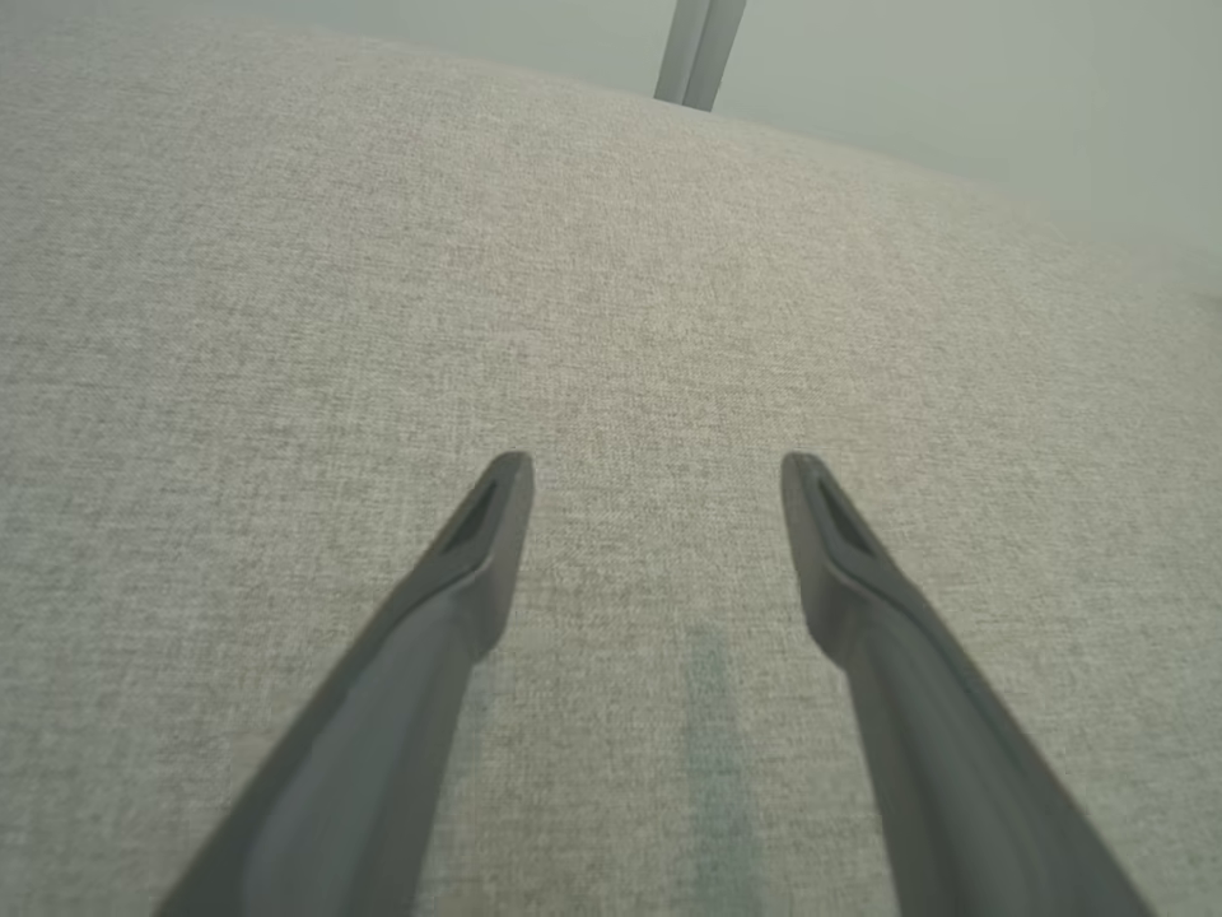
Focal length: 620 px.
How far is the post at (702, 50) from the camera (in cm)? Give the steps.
True size ≈ 6.9 cm
Edge pixels: (666, 41), (729, 57)
Size in pixels = √((729 - 666)² + (57 - 41)²) = 65 px
Distance from the camera = focal length · true size / size in pixels = 620 · 6.9 / 65 = 65.8 cm
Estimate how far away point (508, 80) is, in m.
0.30
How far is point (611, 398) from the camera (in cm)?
16.7
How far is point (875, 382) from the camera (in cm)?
20.0
